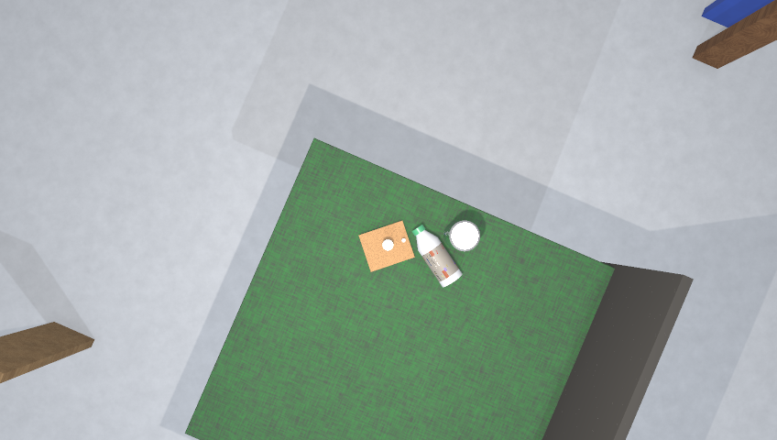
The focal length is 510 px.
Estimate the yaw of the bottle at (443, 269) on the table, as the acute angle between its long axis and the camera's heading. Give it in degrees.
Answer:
34°
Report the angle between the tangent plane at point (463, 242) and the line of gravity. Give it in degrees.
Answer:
90°
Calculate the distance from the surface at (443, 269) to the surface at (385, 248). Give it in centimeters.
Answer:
14.0 centimeters
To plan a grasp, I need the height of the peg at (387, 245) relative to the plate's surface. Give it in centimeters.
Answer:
3.9 centimeters
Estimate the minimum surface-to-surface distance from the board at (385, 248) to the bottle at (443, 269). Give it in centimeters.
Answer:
1.4 centimeters
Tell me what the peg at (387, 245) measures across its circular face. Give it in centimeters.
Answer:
2.5 centimeters
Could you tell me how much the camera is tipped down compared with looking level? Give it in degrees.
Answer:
89°
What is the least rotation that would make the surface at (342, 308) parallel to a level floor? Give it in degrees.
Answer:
0°
